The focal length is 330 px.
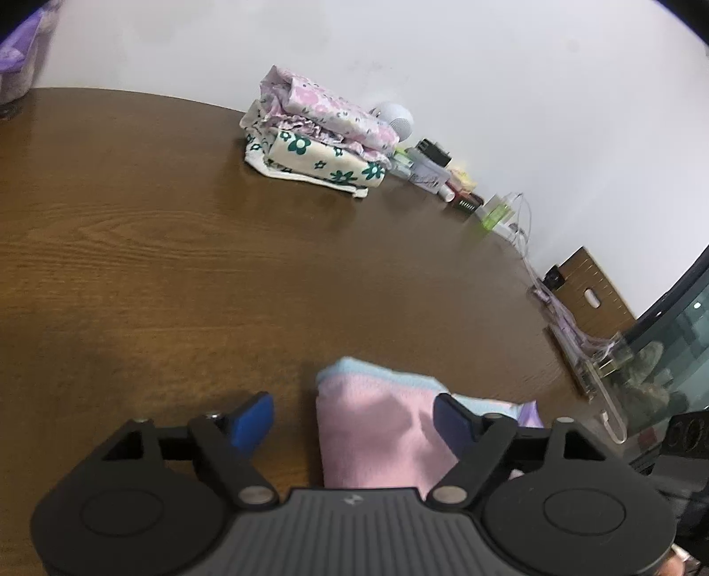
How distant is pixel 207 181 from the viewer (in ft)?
0.89

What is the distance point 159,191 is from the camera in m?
0.23

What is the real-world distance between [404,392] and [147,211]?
0.736ft

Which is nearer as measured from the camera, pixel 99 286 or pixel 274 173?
pixel 99 286

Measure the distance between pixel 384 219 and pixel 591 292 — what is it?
112.9 centimetres

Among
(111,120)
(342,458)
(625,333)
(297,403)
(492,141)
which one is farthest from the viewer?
(625,333)

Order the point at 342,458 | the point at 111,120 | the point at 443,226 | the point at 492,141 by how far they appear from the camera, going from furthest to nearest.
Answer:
the point at 492,141 > the point at 443,226 > the point at 111,120 > the point at 342,458

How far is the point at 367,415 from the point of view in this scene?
0.530 ft

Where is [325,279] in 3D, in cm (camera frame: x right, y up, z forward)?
(-2.4, 3.4, 27.2)

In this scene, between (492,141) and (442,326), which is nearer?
(442,326)

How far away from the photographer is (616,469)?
53 mm

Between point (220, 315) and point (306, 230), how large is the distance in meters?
0.15

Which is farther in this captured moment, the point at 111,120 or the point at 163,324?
the point at 111,120

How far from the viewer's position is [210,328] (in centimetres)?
18.1

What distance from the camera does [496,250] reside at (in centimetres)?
71.2

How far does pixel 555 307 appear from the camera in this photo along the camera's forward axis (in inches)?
27.32

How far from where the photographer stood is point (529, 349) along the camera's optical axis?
440 mm

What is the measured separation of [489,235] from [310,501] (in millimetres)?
847

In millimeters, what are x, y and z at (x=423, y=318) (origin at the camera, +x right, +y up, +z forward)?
(67, 2, 319)

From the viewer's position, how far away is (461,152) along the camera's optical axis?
29.10 inches

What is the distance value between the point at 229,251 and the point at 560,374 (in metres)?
0.52

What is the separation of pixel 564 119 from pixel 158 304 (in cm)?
113.9

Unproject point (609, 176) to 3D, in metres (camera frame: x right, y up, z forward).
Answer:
(1.209, 0.686, 1.101)
